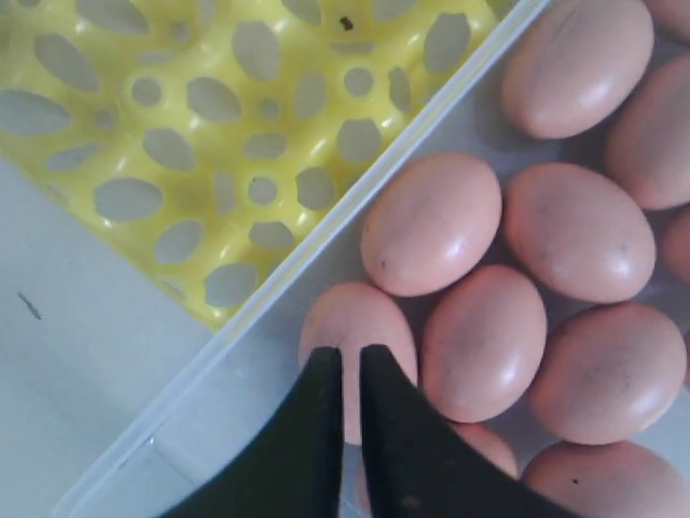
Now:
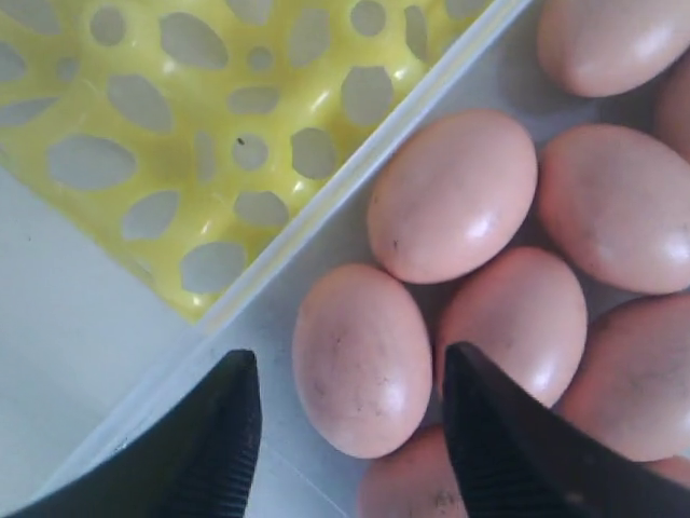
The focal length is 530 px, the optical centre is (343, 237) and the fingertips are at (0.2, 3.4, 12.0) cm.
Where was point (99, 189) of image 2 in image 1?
[135, 221]
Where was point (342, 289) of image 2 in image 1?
[340, 303]
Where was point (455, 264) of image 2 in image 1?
[434, 280]
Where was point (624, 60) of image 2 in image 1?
[573, 110]
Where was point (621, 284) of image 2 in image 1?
[575, 295]
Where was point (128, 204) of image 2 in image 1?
[159, 232]
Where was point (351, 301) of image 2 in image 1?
[348, 312]
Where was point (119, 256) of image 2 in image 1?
[152, 276]
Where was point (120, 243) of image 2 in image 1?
[153, 265]
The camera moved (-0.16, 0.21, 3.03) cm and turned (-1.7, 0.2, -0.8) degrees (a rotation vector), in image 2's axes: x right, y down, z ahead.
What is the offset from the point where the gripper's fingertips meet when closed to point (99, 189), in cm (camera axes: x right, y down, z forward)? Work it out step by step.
In image 1: (135, 221)
Lens distortion: small
With the camera's turn undone = (135, 221) rotated by (1.7, -0.2, 0.8) degrees = (133, 202)
Disparity in x = 133 - 99 = 34 px
Pixels from centre = 133 - 343 = -210 px
Depth = (focal length * move right - pixels from centre * move ahead) / disparity = (530 * (-0.16) - (-210) * 3.03) / 34 = (-84.8 - (-636.3)) / 34 = 551.5 / 34 = 16.2 cm
Right of the camera = (x - centre x) * depth / focal length = (99 - 343) * 16.2 / 530 = -7.5 cm
Down from the camera = (y - centre y) * depth / focal length = (189 - 237) * 16.2 / 530 = -1.5 cm
Offset = (right, down, depth) - fingertips = (-7.5, -1.5, 16.2) - (0.2, 3.4, 12.0) = (-7.7, -4.9, 4.2) cm
Between the fingers? no
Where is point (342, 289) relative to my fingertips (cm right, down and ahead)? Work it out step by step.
In image 1: (340, 303)
Lens distortion: small
With the camera's turn undone = (340, 303) rotated by (1.7, -0.2, 0.8) degrees = (337, 287)
Disparity in x = 337 - 342 = -5 px, too small to triangulate
Estimated depth ≈ 15.6 cm
Right of the camera = (x - centre x) * depth / focal length = (342 - 343) * 15.6 / 530 = 0.0 cm
Down from the camera = (y - centre y) * depth / focal length = (289 - 237) * 15.6 / 530 = 1.5 cm
Offset = (right, down, depth) - fingertips = (0.0, 1.5, 15.6) - (0.2, 3.4, 12.0) = (-0.2, -1.9, 3.6) cm
Between the fingers? no
